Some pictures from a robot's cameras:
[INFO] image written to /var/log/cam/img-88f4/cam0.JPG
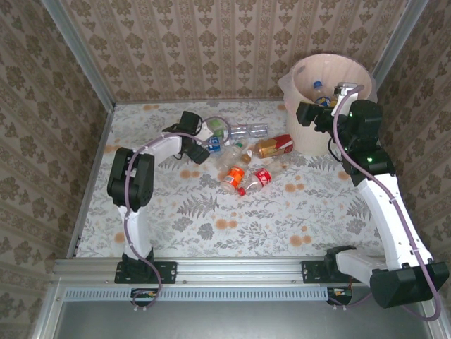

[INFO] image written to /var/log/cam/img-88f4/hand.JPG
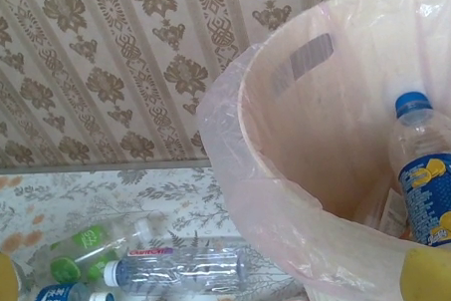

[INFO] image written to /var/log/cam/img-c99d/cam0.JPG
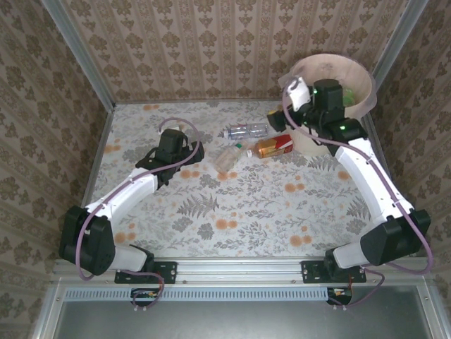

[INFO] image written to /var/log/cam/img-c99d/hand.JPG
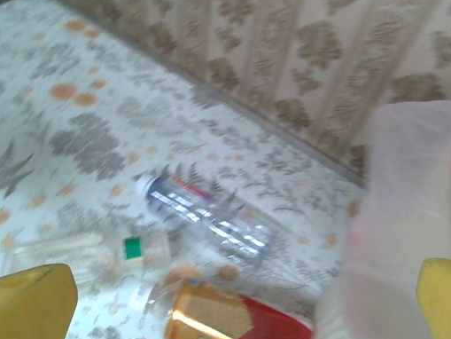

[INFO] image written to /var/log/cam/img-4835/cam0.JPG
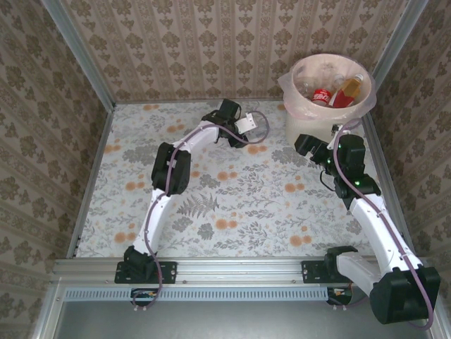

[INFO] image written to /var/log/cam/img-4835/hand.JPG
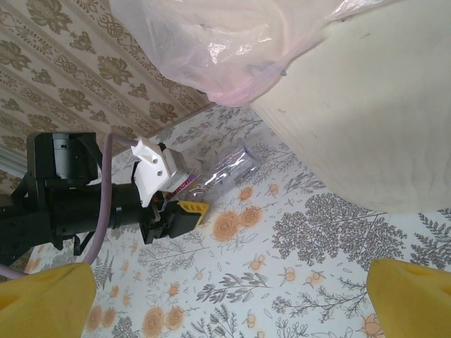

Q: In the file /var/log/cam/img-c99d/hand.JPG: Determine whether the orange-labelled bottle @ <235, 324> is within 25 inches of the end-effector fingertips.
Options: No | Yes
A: Yes
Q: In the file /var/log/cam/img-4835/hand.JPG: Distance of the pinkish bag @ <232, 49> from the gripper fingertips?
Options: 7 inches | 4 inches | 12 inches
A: 4 inches
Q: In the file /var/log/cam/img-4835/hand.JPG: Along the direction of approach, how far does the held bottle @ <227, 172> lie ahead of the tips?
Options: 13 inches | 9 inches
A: 13 inches
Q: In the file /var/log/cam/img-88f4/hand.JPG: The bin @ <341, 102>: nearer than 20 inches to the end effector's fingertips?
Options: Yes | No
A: Yes
